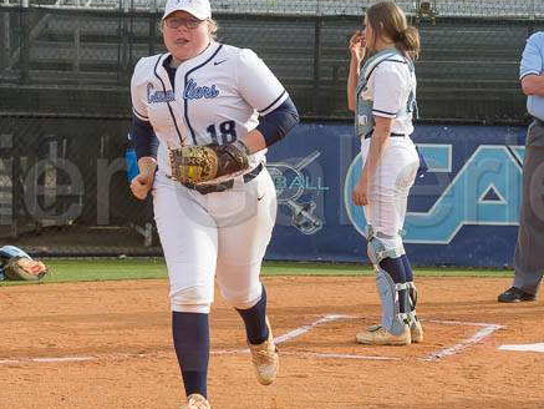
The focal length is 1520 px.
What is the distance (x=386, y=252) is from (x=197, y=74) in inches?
109

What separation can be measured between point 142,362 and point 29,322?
6.26 feet

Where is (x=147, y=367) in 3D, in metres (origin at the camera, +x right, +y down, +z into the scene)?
(-0.72, 0.94, 8.78)

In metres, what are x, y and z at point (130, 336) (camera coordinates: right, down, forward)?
(-0.93, 0.87, 9.99)

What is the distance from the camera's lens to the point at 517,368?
29.2ft

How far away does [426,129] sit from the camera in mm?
15156

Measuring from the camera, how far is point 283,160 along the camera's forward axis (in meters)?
15.3

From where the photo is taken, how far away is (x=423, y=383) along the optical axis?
328 inches

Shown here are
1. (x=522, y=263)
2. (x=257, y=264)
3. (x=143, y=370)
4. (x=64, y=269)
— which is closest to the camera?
(x=257, y=264)

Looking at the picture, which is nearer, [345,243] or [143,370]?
[143,370]

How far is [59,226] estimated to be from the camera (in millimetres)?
16663

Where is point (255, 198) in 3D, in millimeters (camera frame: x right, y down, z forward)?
(-77, -27, 7168)

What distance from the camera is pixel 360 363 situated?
8.94m

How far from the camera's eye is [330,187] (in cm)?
1529

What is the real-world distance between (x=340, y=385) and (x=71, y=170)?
875cm

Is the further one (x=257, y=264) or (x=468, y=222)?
(x=468, y=222)

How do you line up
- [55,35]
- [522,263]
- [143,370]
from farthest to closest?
1. [55,35]
2. [522,263]
3. [143,370]

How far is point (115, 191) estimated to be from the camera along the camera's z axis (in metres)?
16.8

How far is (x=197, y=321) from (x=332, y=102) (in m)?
9.64

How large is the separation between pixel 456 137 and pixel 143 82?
8.31 meters

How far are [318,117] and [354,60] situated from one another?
5.06m

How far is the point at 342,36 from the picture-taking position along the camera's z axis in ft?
54.1
